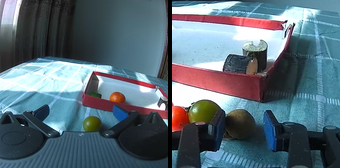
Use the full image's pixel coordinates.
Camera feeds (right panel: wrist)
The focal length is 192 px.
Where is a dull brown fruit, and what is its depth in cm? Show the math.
Position in the image: (240, 123)
Opposite edges: (240, 108), (240, 139)
Apparent size = 139 − 108 = 31 px
True size ≈ 2.8 cm
Distance from the camera = focal length × true size ÷ apparent size = 192 × 2.8 ÷ 31 = 17.3 cm
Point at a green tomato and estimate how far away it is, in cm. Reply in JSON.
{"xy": [205, 111], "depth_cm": 16.3}
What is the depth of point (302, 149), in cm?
6.9
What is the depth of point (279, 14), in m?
0.531
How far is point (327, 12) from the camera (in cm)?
58.2
